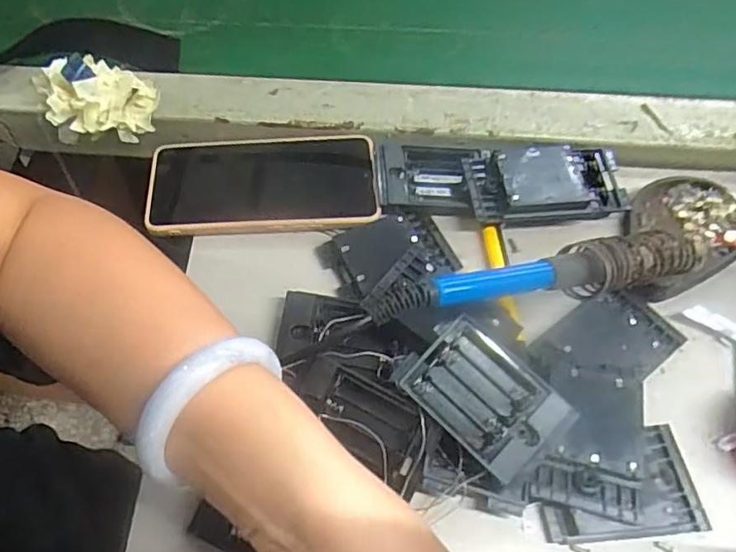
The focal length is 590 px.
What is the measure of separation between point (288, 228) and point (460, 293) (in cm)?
15.3

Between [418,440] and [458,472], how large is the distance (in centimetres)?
2.7

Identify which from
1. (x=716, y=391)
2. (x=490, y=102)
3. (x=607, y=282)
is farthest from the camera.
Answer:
(x=490, y=102)

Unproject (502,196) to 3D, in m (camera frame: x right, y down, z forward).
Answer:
(0.087, -0.054, 0.403)

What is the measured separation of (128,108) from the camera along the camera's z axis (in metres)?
0.418

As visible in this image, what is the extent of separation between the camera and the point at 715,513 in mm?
344

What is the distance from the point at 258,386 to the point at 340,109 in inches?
10.67

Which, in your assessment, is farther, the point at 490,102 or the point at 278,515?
the point at 490,102

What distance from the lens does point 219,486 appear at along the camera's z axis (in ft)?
0.714

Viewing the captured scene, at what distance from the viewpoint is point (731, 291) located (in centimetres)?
41.2

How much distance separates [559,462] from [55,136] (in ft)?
1.379

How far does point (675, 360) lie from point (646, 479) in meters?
0.087

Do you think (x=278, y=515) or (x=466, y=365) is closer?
(x=278, y=515)

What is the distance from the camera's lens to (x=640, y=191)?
1.422 ft

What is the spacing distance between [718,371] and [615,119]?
0.604 ft

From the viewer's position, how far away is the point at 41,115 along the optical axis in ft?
1.380

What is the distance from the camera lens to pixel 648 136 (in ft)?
1.470

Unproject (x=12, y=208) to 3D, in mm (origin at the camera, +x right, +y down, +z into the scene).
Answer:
(-176, -33, 266)

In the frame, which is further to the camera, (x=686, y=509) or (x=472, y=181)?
(x=472, y=181)

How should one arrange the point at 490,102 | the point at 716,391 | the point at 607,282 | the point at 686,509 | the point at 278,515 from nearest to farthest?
the point at 278,515
the point at 607,282
the point at 686,509
the point at 716,391
the point at 490,102

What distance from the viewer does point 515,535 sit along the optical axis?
0.332 meters

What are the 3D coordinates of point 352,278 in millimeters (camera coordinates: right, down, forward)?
(-11, 1, 381)

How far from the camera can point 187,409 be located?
8.83 inches
